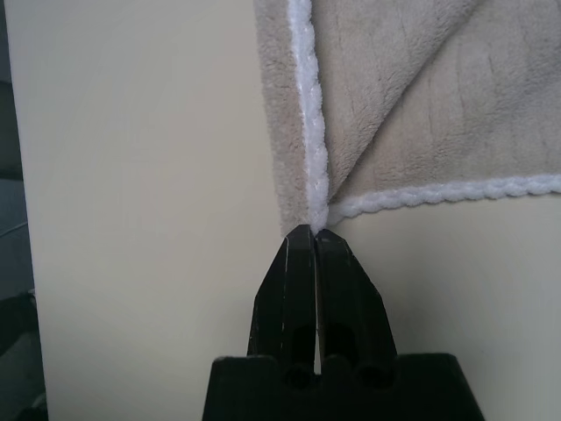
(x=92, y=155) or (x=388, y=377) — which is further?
(x=92, y=155)

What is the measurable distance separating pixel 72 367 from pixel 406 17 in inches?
8.56

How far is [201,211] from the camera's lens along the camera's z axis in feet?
0.538

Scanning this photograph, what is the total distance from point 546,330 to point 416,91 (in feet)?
0.422

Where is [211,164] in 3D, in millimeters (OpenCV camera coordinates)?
(-30, -23, 163)

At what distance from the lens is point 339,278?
9.6 cm

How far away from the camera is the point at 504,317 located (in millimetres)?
162

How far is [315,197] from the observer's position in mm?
135

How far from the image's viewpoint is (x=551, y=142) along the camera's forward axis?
0.140 meters

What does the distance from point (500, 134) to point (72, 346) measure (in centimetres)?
21.8

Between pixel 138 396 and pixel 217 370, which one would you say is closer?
pixel 217 370

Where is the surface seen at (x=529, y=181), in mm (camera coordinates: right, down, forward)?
(108, -14, 144)

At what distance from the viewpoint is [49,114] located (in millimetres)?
164

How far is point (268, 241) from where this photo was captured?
16.4 cm

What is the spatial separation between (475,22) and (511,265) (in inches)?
4.29

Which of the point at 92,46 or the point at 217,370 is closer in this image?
the point at 217,370

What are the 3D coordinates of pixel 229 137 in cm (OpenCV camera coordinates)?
(-2.2, -3.6, 16.3)

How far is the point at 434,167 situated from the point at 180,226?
11.7 centimetres

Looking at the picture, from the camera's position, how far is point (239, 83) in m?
0.162

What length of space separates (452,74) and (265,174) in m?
0.089

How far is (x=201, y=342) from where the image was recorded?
0.166 m
